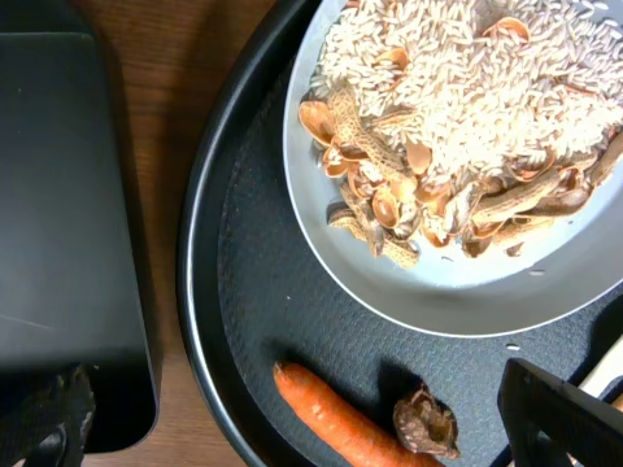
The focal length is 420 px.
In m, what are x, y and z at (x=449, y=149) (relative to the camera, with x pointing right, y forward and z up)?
(0.058, 0.179, 0.035)

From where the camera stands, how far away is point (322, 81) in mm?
173

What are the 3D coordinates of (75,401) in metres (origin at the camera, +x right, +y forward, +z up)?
(-0.050, 0.087, -0.036)

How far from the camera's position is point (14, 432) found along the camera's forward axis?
2.70 inches

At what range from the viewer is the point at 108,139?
184mm

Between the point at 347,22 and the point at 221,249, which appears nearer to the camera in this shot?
the point at 347,22

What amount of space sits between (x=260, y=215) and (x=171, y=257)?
4.8cm

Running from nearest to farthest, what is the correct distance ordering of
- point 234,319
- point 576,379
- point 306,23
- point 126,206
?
1. point 306,23
2. point 126,206
3. point 234,319
4. point 576,379

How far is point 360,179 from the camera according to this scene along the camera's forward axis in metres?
0.187

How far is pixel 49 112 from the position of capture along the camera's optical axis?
178 mm

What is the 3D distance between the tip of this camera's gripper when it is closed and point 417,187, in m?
0.115

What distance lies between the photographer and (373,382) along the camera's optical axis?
0.234m

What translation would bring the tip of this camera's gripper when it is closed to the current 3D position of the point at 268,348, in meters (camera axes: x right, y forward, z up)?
(-0.019, 0.127, -0.027)

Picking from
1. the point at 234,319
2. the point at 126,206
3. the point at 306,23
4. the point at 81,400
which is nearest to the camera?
the point at 81,400

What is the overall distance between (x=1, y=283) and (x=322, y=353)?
0.535ft

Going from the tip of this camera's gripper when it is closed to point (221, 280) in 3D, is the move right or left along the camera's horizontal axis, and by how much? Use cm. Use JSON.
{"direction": "left", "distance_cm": 4.1}

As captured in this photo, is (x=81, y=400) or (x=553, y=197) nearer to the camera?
(x=81, y=400)

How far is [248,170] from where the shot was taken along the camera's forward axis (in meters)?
0.193

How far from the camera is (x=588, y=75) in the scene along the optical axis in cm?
17.9

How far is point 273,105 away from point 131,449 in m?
0.205

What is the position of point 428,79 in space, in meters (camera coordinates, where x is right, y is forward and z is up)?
(0.047, 0.170, 0.062)

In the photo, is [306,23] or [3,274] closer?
[306,23]

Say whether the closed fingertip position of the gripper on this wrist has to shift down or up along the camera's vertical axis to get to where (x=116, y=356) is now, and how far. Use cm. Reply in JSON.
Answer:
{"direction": "down", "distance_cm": 3.0}

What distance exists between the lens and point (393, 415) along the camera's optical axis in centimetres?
22.7

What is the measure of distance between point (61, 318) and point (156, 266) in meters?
0.056

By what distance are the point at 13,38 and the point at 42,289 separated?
0.113 m

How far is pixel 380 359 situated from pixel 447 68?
0.489ft
